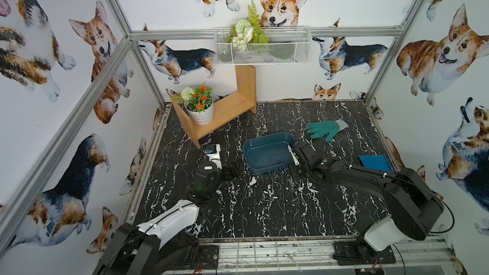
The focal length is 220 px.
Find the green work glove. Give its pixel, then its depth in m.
(330, 129), 1.101 m
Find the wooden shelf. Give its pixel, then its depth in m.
(229, 106), 1.162 m
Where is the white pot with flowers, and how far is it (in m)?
(198, 101), 0.943 m
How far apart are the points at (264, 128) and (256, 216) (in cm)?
43.7
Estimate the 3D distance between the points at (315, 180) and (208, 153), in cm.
36.8
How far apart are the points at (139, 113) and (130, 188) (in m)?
0.357
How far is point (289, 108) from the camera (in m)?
1.220
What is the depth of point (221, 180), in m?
0.764
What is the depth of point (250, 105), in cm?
113.9
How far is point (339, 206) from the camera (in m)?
0.866
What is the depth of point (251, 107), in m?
1.136
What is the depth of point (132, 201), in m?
0.935
